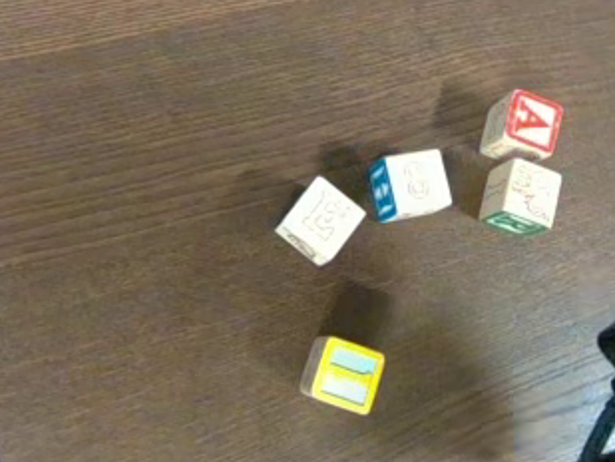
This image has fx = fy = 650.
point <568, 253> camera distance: 374mm
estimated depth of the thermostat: Not in the image
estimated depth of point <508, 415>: 350mm
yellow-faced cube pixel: <345, 373>
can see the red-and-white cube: Yes
